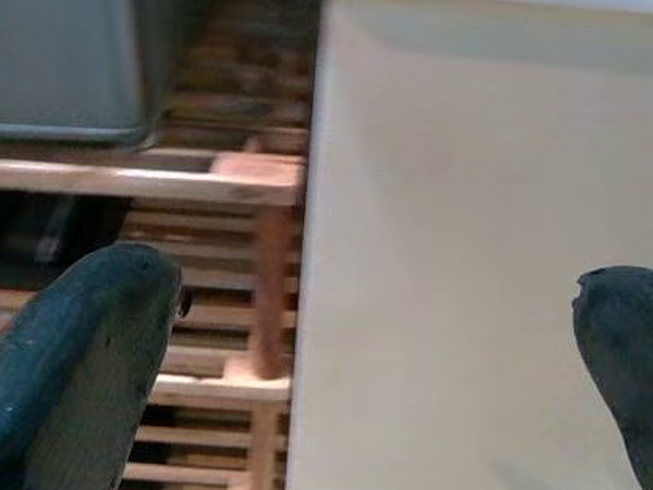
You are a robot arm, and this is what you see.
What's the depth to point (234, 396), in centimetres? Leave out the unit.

52.1

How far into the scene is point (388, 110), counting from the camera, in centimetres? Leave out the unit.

30.5

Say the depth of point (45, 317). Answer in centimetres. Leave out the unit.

7.0

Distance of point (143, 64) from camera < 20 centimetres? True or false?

False

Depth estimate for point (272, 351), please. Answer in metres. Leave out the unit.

0.512

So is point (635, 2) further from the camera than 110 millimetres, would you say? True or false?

True

